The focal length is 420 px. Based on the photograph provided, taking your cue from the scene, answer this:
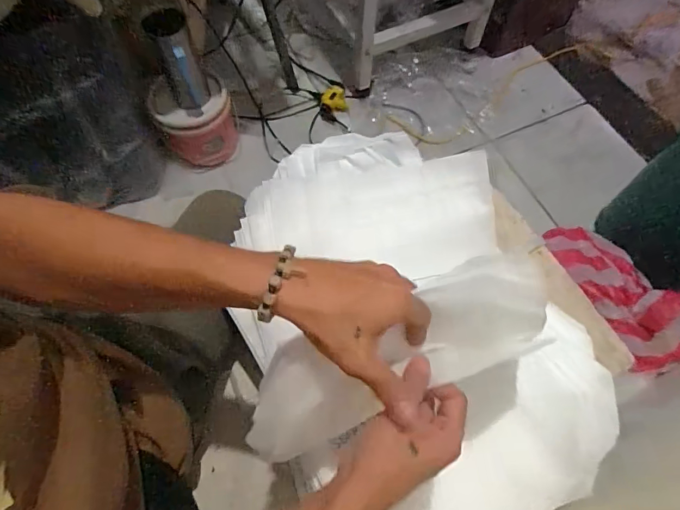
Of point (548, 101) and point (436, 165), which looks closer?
point (436, 165)

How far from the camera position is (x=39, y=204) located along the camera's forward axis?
0.322m

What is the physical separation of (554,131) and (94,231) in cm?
146.7

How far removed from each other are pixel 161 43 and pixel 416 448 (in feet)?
3.229

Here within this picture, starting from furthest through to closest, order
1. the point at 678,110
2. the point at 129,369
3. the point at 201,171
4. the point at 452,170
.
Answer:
1. the point at 678,110
2. the point at 201,171
3. the point at 452,170
4. the point at 129,369

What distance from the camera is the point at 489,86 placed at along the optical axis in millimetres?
1386

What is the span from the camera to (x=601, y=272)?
3.323 ft

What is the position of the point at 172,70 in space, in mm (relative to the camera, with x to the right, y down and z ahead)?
(-401, -440, 1001)

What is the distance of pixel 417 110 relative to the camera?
1357 millimetres

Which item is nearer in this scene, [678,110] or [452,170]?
[452,170]

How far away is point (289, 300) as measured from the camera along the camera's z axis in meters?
0.300

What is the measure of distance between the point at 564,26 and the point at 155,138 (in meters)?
1.458

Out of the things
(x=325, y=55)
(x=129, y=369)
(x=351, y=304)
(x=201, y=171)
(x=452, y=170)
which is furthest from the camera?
(x=325, y=55)

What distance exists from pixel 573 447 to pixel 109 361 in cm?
52.4

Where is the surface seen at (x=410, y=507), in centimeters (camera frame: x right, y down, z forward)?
(7.6, 27.1, 45.0)

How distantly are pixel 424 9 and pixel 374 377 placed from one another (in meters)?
1.277

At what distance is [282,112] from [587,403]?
1221 mm

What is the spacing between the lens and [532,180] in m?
1.380

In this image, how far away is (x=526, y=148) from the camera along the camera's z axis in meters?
1.385

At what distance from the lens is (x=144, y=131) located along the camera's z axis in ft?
3.524

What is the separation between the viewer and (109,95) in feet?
3.189

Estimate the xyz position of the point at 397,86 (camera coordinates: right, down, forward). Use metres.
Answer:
(0.185, -0.539, 1.338)

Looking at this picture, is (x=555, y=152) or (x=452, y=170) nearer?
(x=452, y=170)
